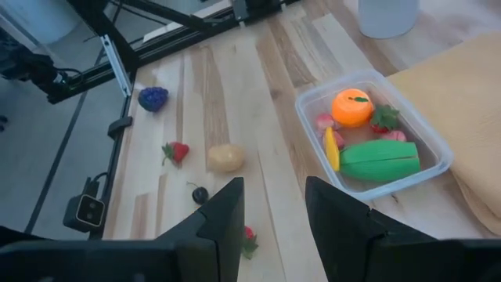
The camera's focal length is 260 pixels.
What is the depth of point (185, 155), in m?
0.44
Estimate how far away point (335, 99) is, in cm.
34.7
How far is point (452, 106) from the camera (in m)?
0.30
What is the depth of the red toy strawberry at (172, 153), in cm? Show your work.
True size ≈ 3.6 cm
Opposite edges: (164, 153), (186, 153)
Apparent size = 186 − 164 = 22 px
Depth = focal length × true size / apparent size = 260 × 3.6 / 22 = 42.5 cm
